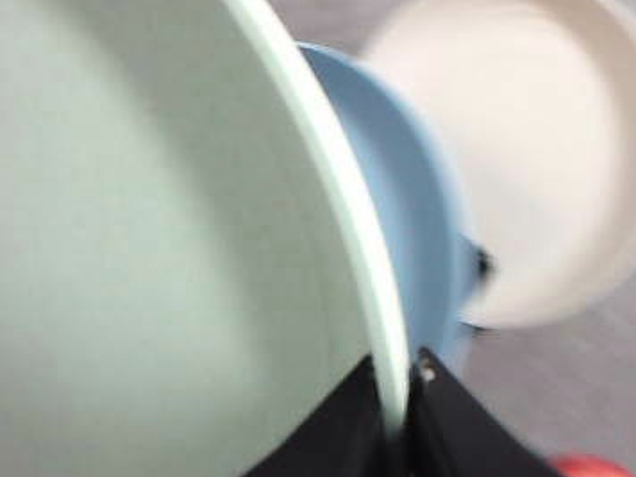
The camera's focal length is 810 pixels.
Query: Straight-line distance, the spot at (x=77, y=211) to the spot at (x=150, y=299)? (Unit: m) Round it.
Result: 0.02 meters
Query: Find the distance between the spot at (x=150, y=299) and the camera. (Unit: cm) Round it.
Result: 17 centimeters
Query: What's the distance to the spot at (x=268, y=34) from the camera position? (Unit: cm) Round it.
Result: 10 centimeters
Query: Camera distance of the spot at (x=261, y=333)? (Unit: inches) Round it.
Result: 6 inches
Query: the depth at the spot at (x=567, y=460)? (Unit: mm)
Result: 376 millimeters
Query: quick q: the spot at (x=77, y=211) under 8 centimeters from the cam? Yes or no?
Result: no
